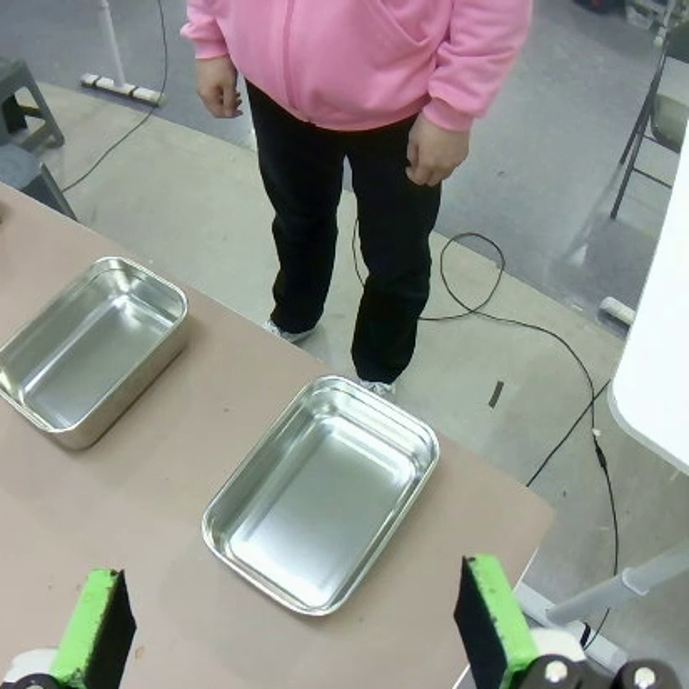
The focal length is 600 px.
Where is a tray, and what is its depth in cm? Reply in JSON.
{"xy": [316, 501], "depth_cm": 51.8}
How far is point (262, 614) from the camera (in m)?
0.470
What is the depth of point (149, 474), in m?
0.534
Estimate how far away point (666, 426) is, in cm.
53.4
